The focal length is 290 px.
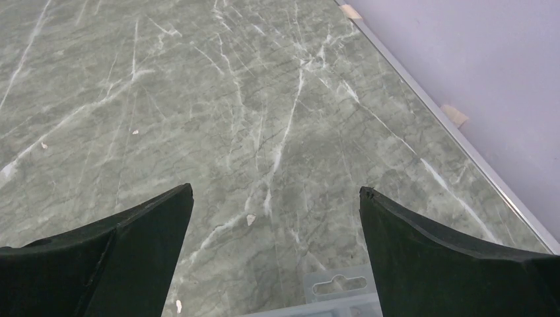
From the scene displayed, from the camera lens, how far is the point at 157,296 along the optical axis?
0.111 m

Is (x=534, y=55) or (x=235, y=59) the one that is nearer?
(x=534, y=55)

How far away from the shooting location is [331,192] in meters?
0.233

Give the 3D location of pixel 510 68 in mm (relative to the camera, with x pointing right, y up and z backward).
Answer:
(191, 75, -240)

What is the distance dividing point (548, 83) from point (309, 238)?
0.219 m

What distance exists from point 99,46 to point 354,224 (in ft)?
1.072

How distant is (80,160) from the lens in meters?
0.241

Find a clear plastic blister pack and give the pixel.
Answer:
(337, 293)

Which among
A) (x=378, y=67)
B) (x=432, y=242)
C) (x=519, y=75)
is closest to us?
(x=432, y=242)

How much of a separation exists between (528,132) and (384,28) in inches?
8.01

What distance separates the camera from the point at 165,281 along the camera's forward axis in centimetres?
11.8

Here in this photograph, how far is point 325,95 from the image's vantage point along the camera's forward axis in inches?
11.32

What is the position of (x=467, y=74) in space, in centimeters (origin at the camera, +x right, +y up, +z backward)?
(18.0, 8.1, -28.0)

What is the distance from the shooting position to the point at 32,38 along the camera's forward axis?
1.042 ft

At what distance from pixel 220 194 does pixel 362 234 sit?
0.374 ft

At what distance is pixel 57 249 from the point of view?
6.6 centimetres

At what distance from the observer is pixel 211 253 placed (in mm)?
206

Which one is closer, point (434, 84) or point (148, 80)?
point (148, 80)
